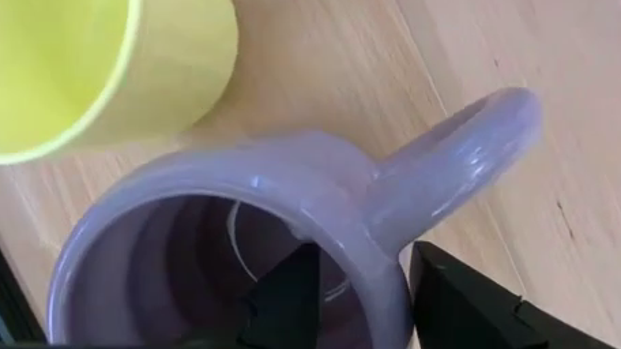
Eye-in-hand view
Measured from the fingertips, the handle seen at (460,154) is three centimetres away.
